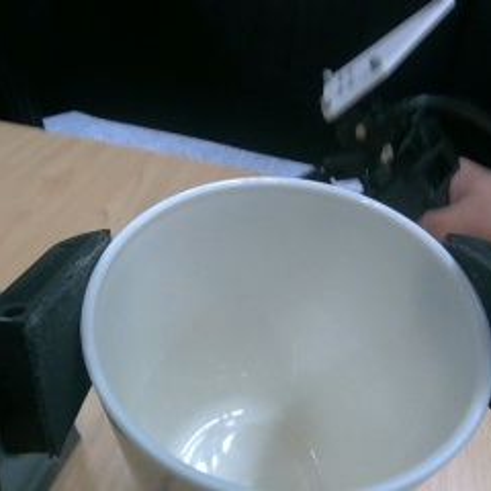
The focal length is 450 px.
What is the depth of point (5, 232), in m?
0.342
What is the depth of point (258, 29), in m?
1.012
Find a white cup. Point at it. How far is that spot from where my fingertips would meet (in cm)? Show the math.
Where the fingertips would meet: at (271, 275), depth: about 11.4 cm
White cup: at (287, 328), depth: about 13.4 cm
Forward = object depth - fingertip depth = 13.4 - 11.4 = 2.0 cm
Right of the fingertips: about 0.7 cm
Down from the fingertips: about 1.7 cm
Distance = sqrt(forward^2 + right^2 + down^2) = sqrt(2.0^2 + 0.7^2 + 1.7^2) = 2.7 cm
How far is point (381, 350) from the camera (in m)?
0.108
